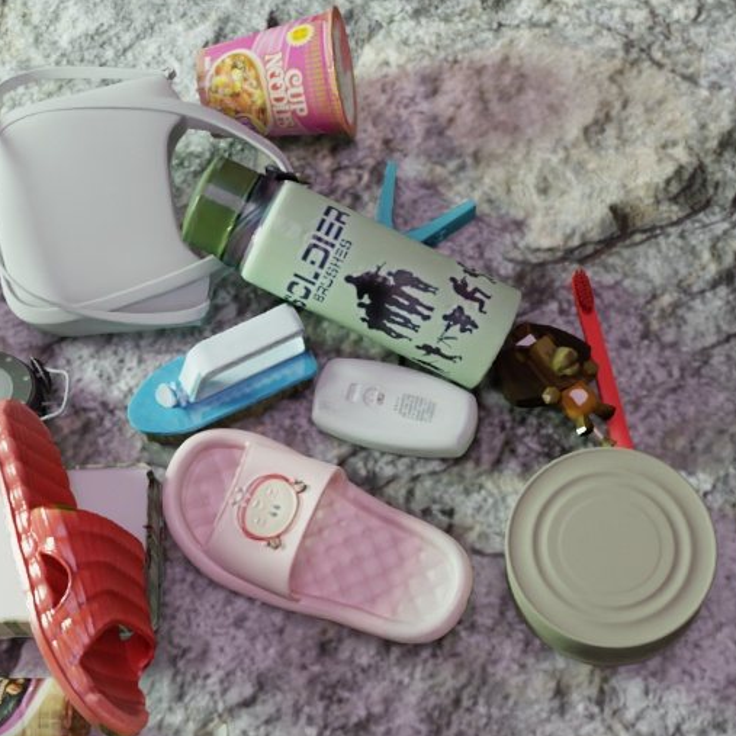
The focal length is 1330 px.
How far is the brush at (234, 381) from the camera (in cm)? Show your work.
Edge pixels: (128, 419), (304, 337)
True span parallel to the image plane ≈ 13.6 cm
Span in pixels = √((304 - 128)² + (419 - 337)²) = 194 px
Distance = focal length · true span / span in pixels = 1330 · 13.6 / 194 = 93.2 cm
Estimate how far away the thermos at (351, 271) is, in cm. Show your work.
Edge pixels: (194, 193), (503, 346)
True span parallel to the image plane ≈ 23.7 cm
Span in pixels = √((503 - 194)² + (346 - 193)²) = 345 px
Distance = focal length · true span / span in pixels = 1330 · 23.7 / 345 = 91.4 cm
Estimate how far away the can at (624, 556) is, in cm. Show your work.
Edge pixels: (610, 446), (610, 664)
True span parallel to the image plane ≈ 13.7 cm
Span in pixels = 664 - 446 = 218 px
Distance = focal length · true span / span in pixels = 1330 · 13.7 / 218 = 83.6 cm
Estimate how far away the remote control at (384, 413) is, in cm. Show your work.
Edge pixels: (313, 392), (477, 426)
True span parallel to the image plane ≈ 11.6 cm
Span in pixels = √((477 - 313)² + (426 - 392)²) = 167 px
Distance = focal length · true span / span in pixels = 1330 · 11.6 / 167 = 92.4 cm
